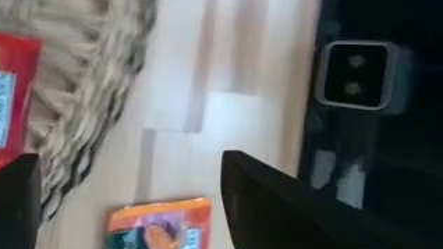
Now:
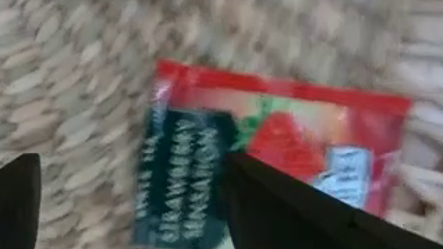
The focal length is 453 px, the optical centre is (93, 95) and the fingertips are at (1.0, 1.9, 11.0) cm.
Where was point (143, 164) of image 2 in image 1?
out of view
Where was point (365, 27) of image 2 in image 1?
out of view
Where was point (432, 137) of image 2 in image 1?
[58, 67]
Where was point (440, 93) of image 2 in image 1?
[62, 40]
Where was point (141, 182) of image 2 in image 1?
out of view
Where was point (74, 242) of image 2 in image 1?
out of view
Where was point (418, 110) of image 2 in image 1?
[49, 50]
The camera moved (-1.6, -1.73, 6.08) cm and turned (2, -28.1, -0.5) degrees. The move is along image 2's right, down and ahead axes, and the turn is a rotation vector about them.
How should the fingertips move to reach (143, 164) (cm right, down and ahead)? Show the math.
Match in image 1: out of view, so can't triangulate
Depth ≈ 12.7 cm
Right of the camera = (x − centre x) × depth ÷ focal length = (143 − 93) × 12.7 ÷ 453 = 1.4 cm
Down from the camera = (y − centre y) × depth ÷ focal length = (164 − 95) × 12.7 ÷ 453 = 1.9 cm
Offset = (right, down, depth) − fingertips = (1.4, 1.9, 12.7) − (1.0, 1.9, 11.0) = (0.4, 0.0, 1.7) cm
Between the fingers? no
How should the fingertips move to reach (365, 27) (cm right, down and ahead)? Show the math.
Match in image 1: out of view, so can't triangulate
Depth ≈ 13.0 cm
Right of the camera = (x − centre x) × depth ÷ focal length = (365 − 93) × 13.0 ÷ 453 = 7.8 cm
Down from the camera = (y − centre y) × depth ÷ focal length = (27 − 95) × 13.0 ÷ 453 = -2.0 cm
Offset = (right, down, depth) − fingertips = (7.8, -2.0, 13.0) − (1.0, 1.9, 11.0) = (6.8, -3.9, 2.0) cm
Between the fingers? no
